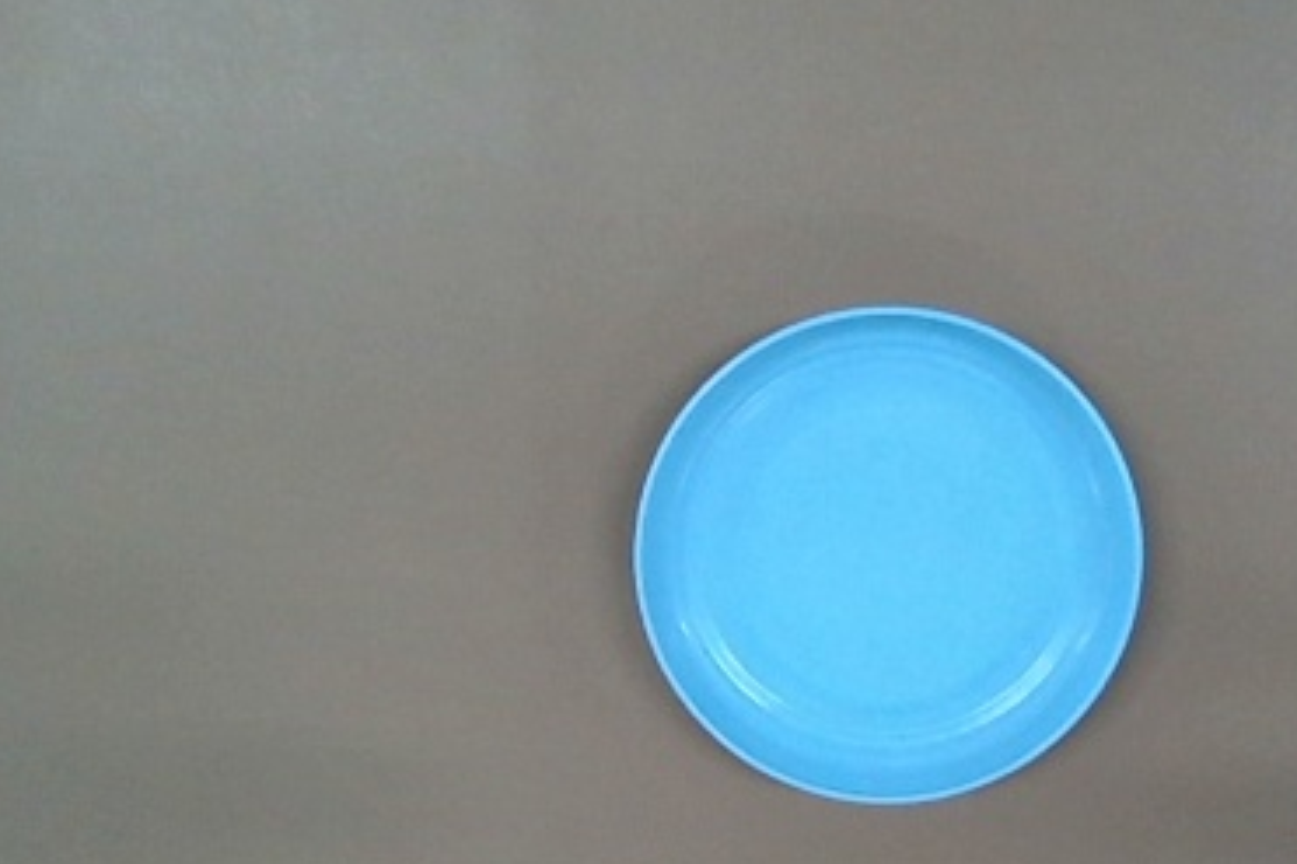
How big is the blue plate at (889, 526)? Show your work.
Physical span ≈ 19.8 cm
Edge pixels: (638, 556), (1141, 556)
Span in pixels = 1141 - 638 = 503 px
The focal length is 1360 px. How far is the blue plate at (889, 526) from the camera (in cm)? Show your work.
Distance from the camera = focal length × physical span / span in pixels = 1360 × 19.8 / 503 = 53.5 cm
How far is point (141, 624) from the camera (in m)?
0.564
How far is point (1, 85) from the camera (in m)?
0.512
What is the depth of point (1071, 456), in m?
0.527
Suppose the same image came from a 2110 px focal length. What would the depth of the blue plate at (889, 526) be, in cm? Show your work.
Distance from the camera = focal length × physical span / span in pixels = 2110 × 19.8 / 503 = 83.1 cm
